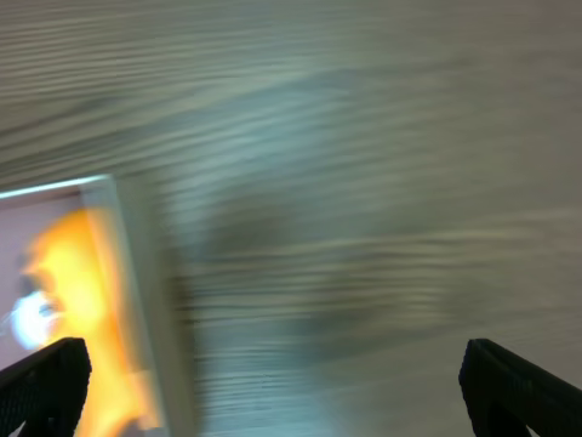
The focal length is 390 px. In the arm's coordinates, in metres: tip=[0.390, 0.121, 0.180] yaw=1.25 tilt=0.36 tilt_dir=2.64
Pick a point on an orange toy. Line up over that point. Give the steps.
Orange toy: at (73, 266)
Spot straight below the gripper: (251, 247)
Error right in the image ≈ -0.097 m
Error up in the image ≈ -0.001 m
Image right, in the arm's axes = (cos(yaw), sin(yaw)) = (cos(1.25), sin(1.25)) = (0.315, 0.949)
Image up, in the arm's axes = (-sin(yaw), cos(yaw)) = (-0.949, 0.315)
Move = error right · image right + error up · image up = -0.097 · (0.315, 0.949) + (-0.001) · (-0.949, 0.315) = (-0.030, -0.092) m
Target = tip + move = (0.390, 0.121) + (-0.030, -0.092) = (0.360, 0.029) m
Length of the move = √((-0.030)² + (-0.092)²) = 0.097 m
Lined up to begin with (within 0.02 m)? 0.097 ≥ 0.02, so no
